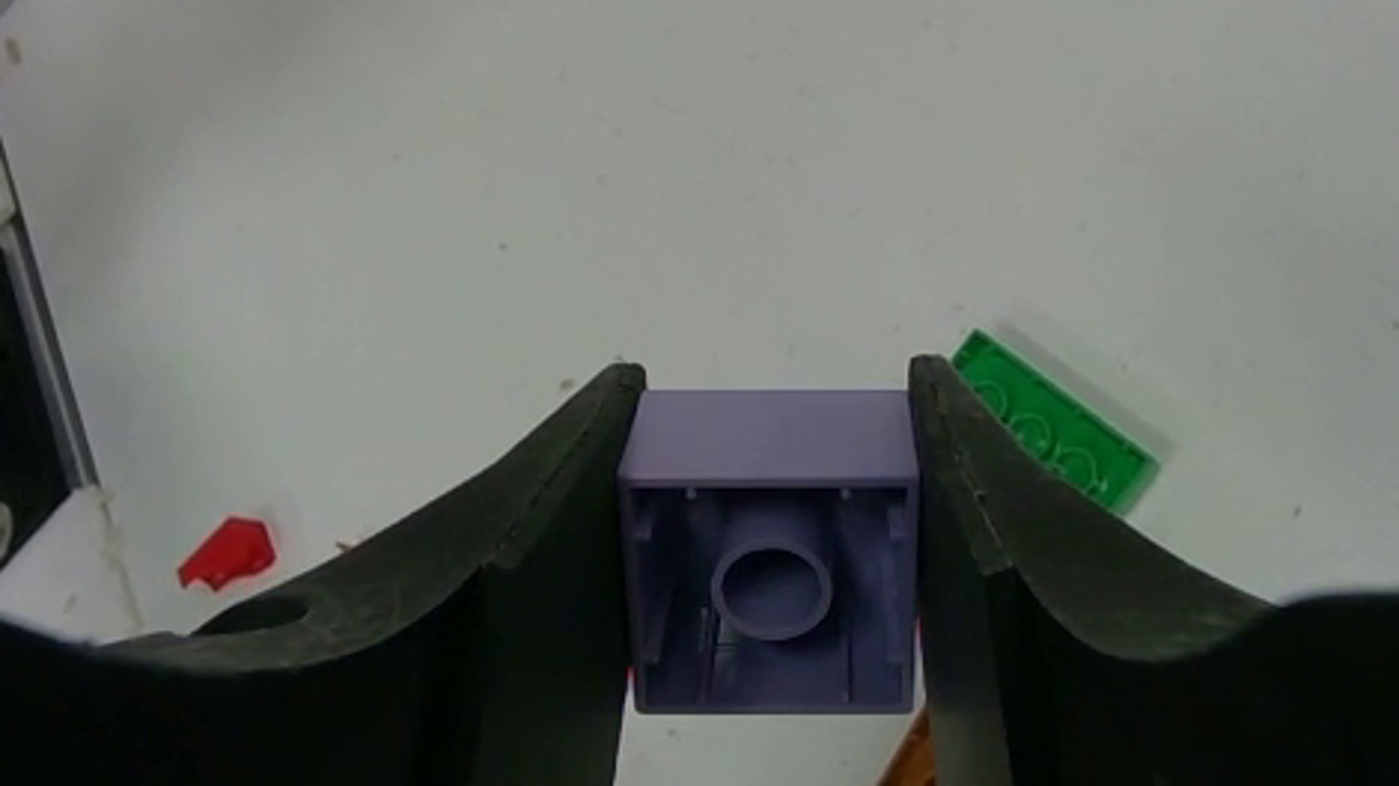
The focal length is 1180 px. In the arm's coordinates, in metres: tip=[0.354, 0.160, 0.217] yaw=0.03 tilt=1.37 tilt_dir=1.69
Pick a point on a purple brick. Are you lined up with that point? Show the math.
Purple brick: at (772, 501)
Spot straight below the gripper: (1112, 618)
Gap right in the picture ≈ 0.005 m (measured parallel to the ground, though from here the point appears left of the landing spot)
Gap up in the picture ≈ -0.018 m (measured parallel to the ground, though from here the point appears above the landing spot)
Picture right, in the arm's axes = (cos(yaw), sin(yaw)) = (cos(0.03), sin(0.03)) = (1.000, 0.030)
Picture up, in the arm's axes = (-sin(yaw), cos(yaw)) = (-0.030, 1.000)
Move = gap right × picture right + gap up × picture up = 0.005 × (1.000, 0.030) + (-0.018) × (-0.030, 1.000) = (0.006, -0.018) m
Goal = tip + move = (0.354, 0.160) + (0.006, -0.018) = (0.360, 0.142) m
Length of the move = √(0.006² + (-0.018)²) = 0.019 m
Lined up (within 0.02 m)? 0.019 < 0.02, so yes
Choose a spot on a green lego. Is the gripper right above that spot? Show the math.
Green lego: at (1049, 421)
Spot straight below the gripper: (1112, 618)
Gap right in the picture ≈ -0.009 m
Gap up in the picture ≈ 0.052 m
Picture right, in the arm's axes = (cos(yaw), sin(yaw)) = (cos(0.03), sin(0.03)) = (1.000, 0.030)
Picture up, in the arm's axes = (-sin(yaw), cos(yaw)) = (-0.030, 1.000)
Move = gap right × picture right + gap up × picture up = -0.009 × (1.000, 0.030) + 0.052 × (-0.030, 1.000) = (-0.011, 0.052) m
Goal = tip + move = (0.354, 0.160) + (-0.011, 0.052) = (0.343, 0.212) m
Length of the move = √((-0.011)² + 0.052²) = 0.053 m
Lined up (within 0.02 m)? 0.053 ≥ 0.02, so no
